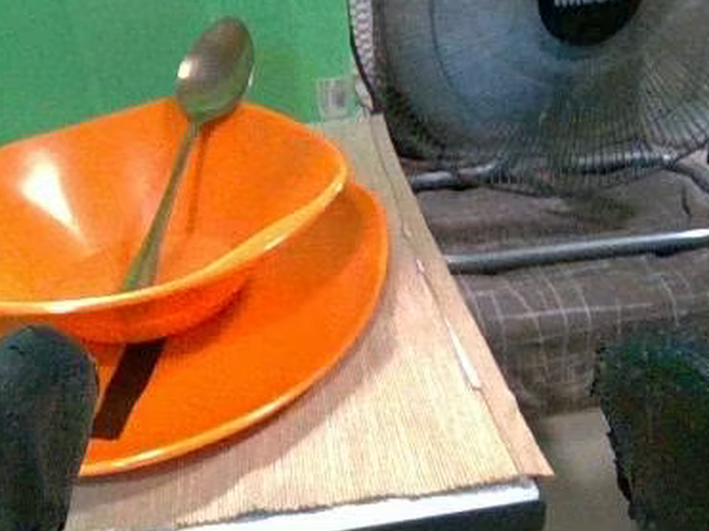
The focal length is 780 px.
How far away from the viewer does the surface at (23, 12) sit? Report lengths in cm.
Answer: About 44.4 cm
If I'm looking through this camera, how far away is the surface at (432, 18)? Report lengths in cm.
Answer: About 72.0 cm
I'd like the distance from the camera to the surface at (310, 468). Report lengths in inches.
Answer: About 9.8 in
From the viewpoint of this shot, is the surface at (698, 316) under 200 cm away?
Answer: Yes
